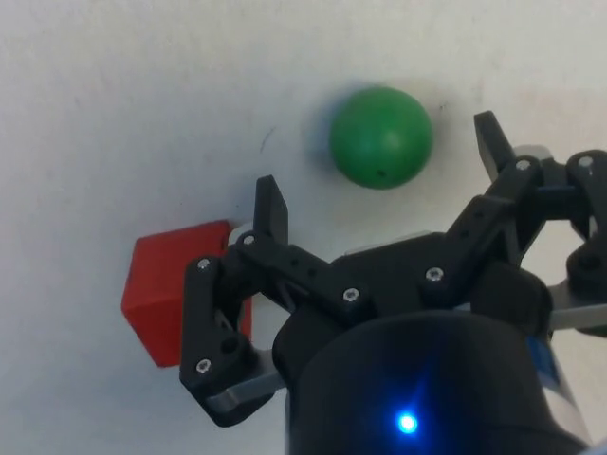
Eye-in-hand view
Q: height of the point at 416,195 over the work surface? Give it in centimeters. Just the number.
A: 0.0
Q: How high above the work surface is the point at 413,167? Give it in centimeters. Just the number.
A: 3.8
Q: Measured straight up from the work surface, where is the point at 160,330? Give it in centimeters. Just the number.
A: 5.2
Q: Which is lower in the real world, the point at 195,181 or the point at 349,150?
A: point at 195,181
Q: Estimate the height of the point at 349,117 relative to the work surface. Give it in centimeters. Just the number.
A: 2.7
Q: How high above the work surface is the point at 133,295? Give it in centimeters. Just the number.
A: 4.3
